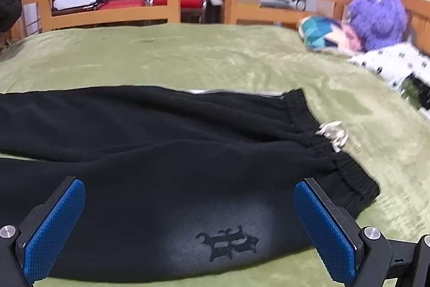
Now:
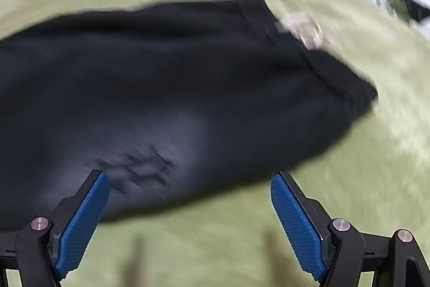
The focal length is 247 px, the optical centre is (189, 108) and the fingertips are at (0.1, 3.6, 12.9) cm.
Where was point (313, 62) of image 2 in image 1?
[339, 164]
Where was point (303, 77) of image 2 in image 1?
[331, 177]
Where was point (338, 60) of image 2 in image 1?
[356, 162]
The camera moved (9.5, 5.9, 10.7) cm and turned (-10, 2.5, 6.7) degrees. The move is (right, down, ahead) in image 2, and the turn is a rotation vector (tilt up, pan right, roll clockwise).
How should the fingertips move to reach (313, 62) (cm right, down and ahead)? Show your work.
Match in image 1: (339, 164)
Lens distortion: too large to triangulate
Depth by eye ≈ 26.5 cm
Right of the camera ≈ 14.8 cm
Down from the camera ≈ -5.5 cm
From the fingertips = (right, down, depth) - fingertips = (14.8, -5.5, 26.5) - (0.1, 3.6, 12.9) = (14.7, -9.1, 13.6) cm
Between the fingers? no
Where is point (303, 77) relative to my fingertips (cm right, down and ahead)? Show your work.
Match in image 1: (331, 177)
Lens distortion: too large to triangulate
Depth by eye ≈ 25.8 cm
Right of the camera ≈ 12.9 cm
Down from the camera ≈ -3.5 cm
From the fingertips = (right, down, depth) - fingertips = (12.9, -3.5, 25.8) - (0.1, 3.6, 12.9) = (12.8, -7.1, 12.9) cm
Between the fingers? no
